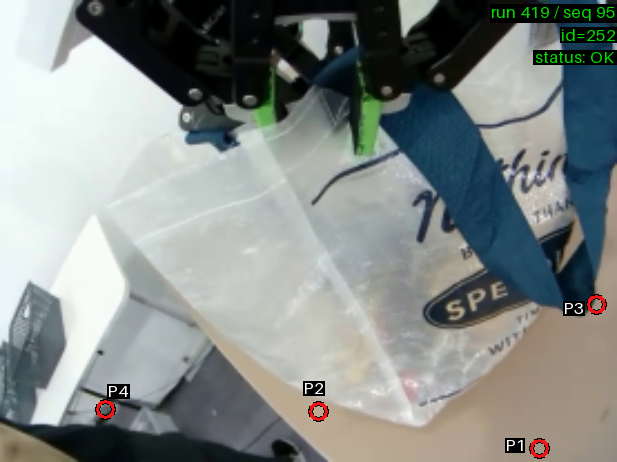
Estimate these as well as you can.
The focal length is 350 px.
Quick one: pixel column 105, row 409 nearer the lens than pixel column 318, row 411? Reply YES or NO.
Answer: NO
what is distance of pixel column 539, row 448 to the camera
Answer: 224 mm or so.
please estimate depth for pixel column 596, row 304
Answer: It's about 259 mm away.
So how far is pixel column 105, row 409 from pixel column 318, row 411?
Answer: Looks like 2233 mm.
